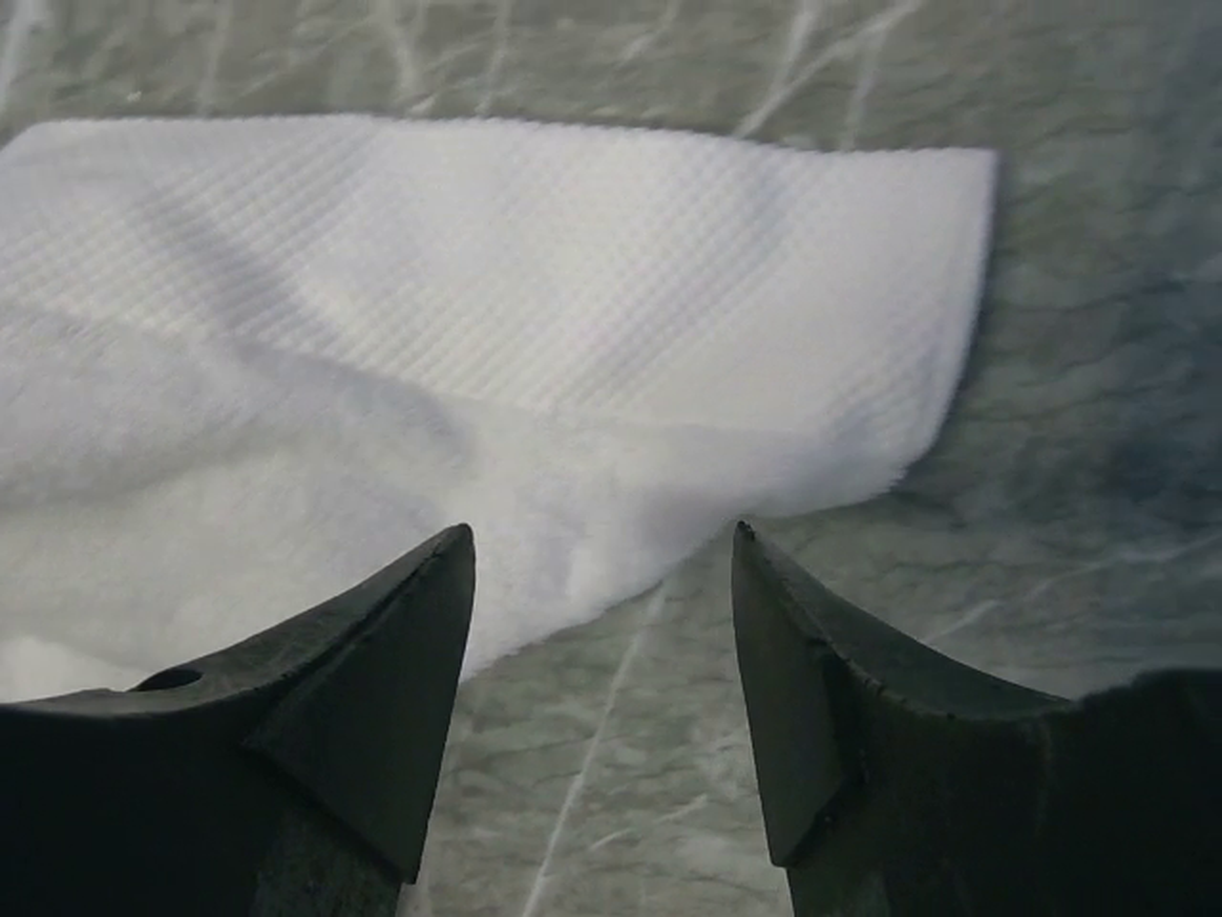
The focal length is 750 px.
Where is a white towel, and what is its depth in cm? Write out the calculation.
Pixel: (302, 344)
Opposite edges: (491, 121), (501, 656)
Size in pixels = √((501 - 491)² + (656 - 121)²) = 535 px
Physical size ≈ 14.9 cm
Depth = focal length × physical size / size in pixels = 750 × 14.9 / 535 = 20.9 cm
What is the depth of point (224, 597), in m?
0.21
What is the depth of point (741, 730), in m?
0.23
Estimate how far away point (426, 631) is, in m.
0.11
